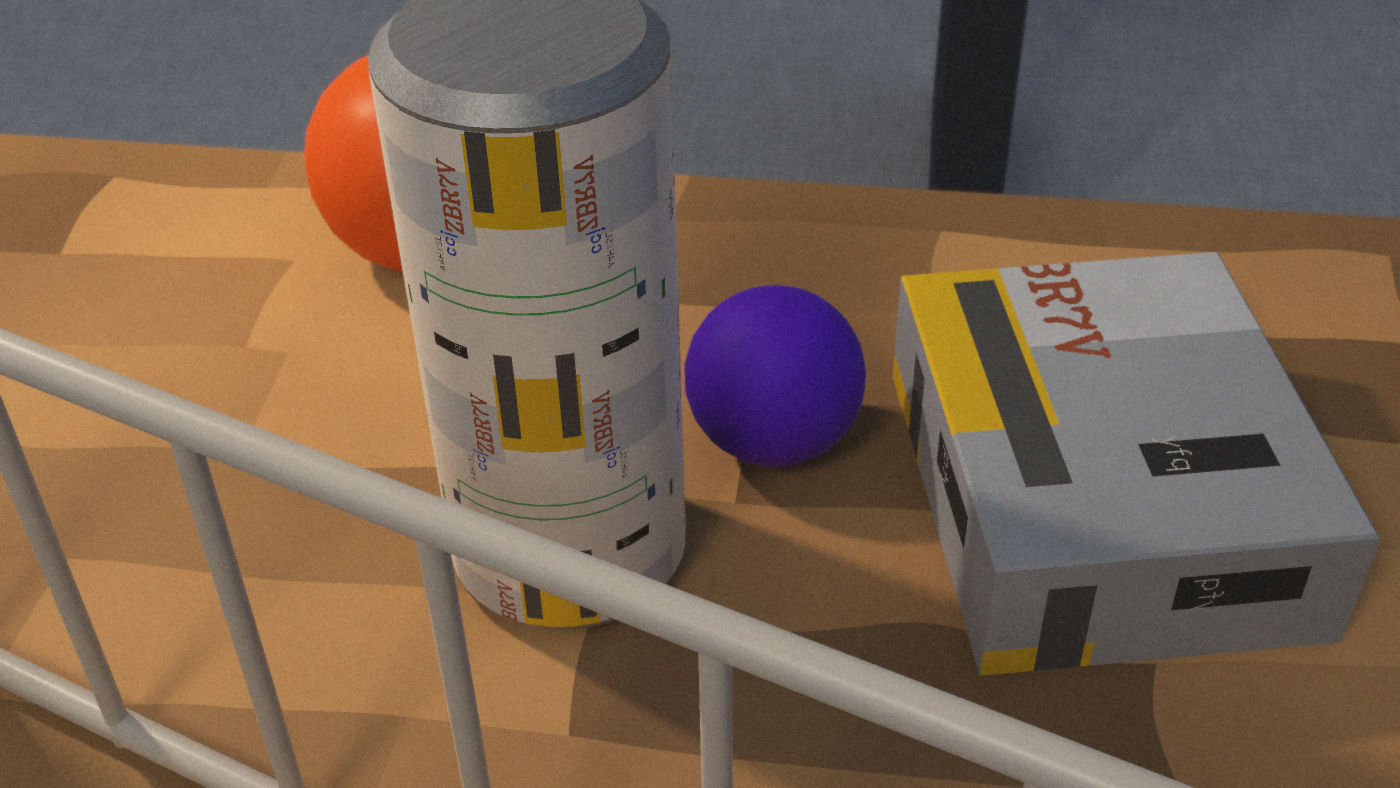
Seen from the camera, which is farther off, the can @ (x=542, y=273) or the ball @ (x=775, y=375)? The ball
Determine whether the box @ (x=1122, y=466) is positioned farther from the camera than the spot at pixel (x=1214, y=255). No
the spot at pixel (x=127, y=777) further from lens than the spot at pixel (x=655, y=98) Yes
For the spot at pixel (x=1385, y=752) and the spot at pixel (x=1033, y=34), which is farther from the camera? The spot at pixel (x=1033, y=34)
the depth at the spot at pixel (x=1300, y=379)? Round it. About 41 centimeters
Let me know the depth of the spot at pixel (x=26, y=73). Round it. About 216 centimeters
